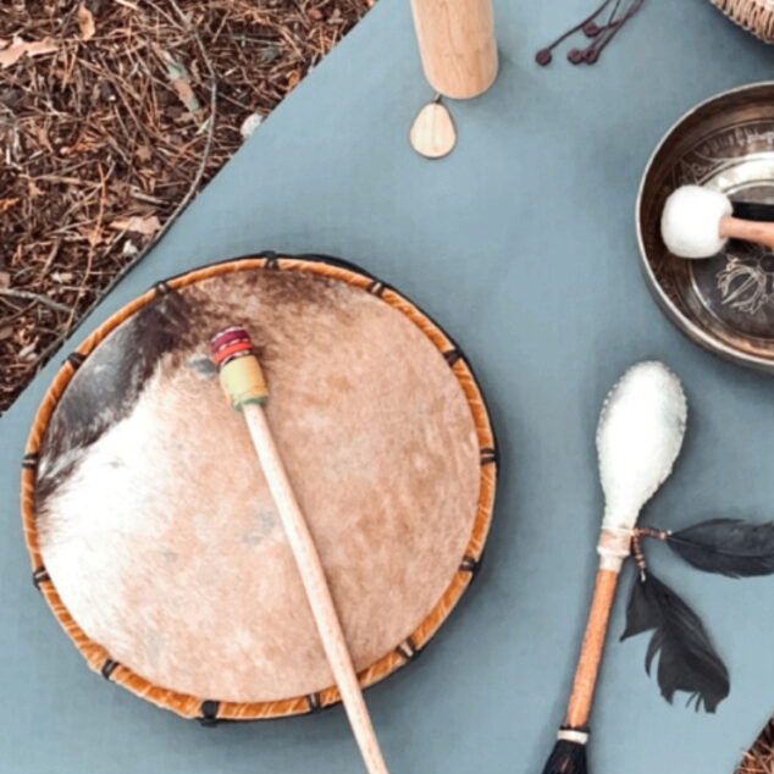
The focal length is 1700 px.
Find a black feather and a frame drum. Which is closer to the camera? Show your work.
Black feather: at (737, 546), depth ~ 137.4 cm
Frame drum: at (210, 512), depth ~ 121.8 cm
Depths: 121.8 < 137.4
Answer: frame drum
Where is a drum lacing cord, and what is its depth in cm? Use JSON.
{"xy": [615, 0], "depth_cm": 148.2}
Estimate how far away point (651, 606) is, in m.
1.362
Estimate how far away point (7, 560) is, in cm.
137.7
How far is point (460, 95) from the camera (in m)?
1.451
